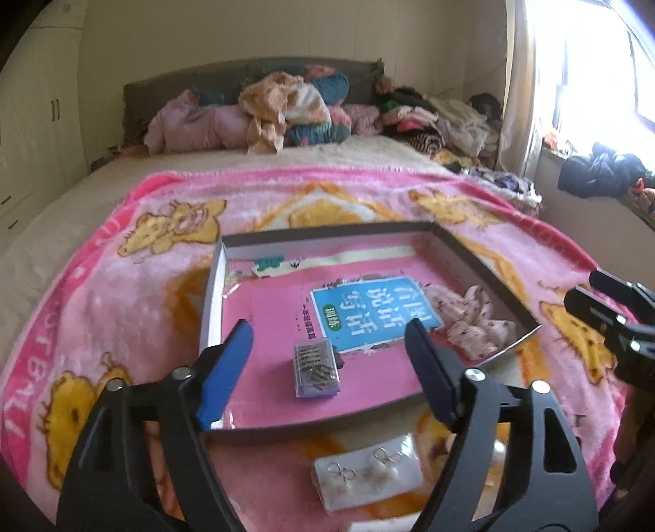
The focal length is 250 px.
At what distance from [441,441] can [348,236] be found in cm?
26.1

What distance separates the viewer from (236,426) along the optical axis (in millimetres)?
143

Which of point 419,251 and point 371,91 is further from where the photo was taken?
point 371,91

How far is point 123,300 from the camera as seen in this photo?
22.5 centimetres

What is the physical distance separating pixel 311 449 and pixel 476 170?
1.728 meters

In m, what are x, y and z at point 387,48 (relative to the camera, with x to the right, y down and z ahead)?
(0.531, -1.836, 1.565)

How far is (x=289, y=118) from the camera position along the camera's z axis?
0.978 meters

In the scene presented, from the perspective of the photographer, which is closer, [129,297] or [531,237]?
[129,297]

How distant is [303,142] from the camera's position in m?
1.035

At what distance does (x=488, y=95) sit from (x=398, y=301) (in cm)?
222.9

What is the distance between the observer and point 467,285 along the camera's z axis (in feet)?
0.930

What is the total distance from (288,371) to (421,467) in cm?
12.9

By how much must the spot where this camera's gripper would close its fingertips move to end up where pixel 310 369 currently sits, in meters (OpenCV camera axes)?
(-0.011, 0.044, 0.039)

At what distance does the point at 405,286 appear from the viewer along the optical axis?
27.8cm

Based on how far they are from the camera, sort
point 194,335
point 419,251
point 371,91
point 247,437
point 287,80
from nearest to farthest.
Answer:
point 247,437, point 194,335, point 419,251, point 287,80, point 371,91

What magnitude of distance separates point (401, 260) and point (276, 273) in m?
0.162

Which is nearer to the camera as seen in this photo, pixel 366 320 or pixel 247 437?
pixel 247 437

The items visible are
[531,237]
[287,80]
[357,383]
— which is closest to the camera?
[357,383]

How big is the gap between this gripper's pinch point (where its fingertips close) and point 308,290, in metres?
0.139

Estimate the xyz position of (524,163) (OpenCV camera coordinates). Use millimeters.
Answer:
(1375, -675, 1257)

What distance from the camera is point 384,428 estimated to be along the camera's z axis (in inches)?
5.87

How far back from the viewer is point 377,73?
62.02 inches

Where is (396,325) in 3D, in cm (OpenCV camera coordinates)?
(6.7, 6.3, 23.1)

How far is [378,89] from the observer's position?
1601 mm

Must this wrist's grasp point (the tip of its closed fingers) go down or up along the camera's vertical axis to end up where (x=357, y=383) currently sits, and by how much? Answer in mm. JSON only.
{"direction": "down", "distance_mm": 62}

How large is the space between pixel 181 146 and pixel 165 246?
3.376 feet

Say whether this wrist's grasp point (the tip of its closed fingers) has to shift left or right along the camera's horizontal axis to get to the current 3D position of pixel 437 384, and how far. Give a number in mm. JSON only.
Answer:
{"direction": "right", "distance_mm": 39}
